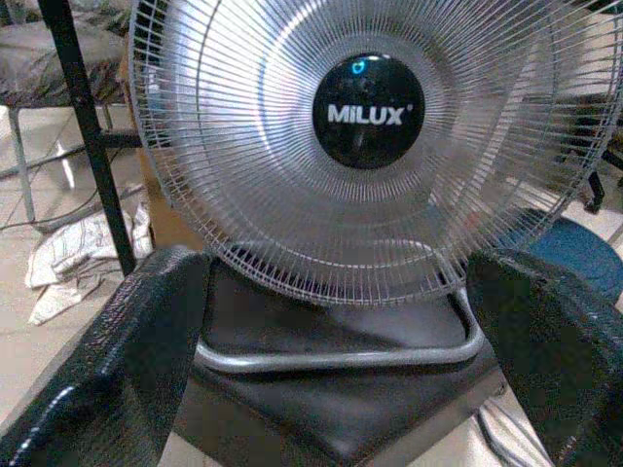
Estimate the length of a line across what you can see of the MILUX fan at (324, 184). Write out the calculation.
Actual size ~ 40.3 cm
Edge pixels: (162, 184), (580, 184)
Size in the image = 580 - 162 = 418 px
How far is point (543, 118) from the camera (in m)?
0.341
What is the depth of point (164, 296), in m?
0.073
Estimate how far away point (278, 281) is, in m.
0.454
